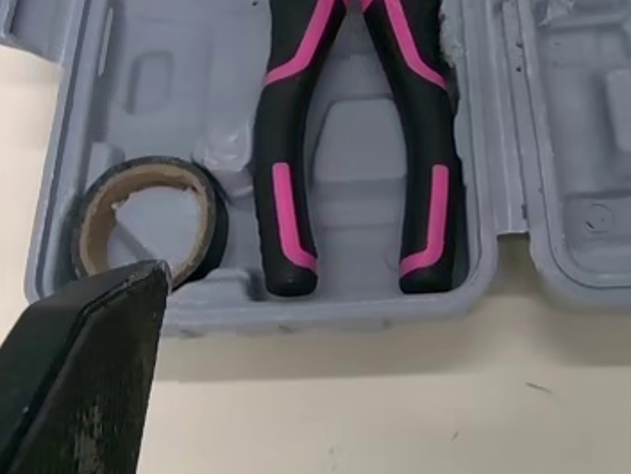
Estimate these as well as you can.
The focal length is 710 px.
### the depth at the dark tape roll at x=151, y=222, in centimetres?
19.4 centimetres.

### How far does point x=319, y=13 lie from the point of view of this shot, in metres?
0.197 metres.

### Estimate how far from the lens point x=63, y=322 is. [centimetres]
7.3 centimetres.

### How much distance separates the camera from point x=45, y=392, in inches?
2.6 inches.

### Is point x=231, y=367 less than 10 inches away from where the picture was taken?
Yes.

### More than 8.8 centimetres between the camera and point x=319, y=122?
Yes.

